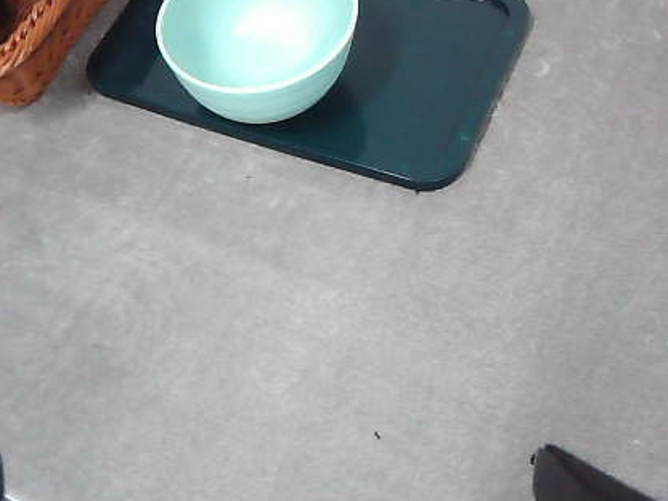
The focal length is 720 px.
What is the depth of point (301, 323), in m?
0.398
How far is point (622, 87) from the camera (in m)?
0.440
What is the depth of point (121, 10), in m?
0.531
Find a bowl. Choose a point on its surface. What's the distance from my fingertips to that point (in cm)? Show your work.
Where the fingertips would meet: pixel (274, 470), depth: about 12.3 cm
Bowl: pixel (257, 24), depth: about 48.0 cm
Ahead = object depth - fingertip depth = 48.0 - 12.3 = 35.7 cm
Right of the fingertips: about -0.8 cm
Down from the fingertips: about -20.9 cm
Straight-line distance = sqrt(ahead^2 + right^2 + down^2) = sqrt(35.7^2 + (-0.8)^2 + (-20.9)^2) = 41.4 cm
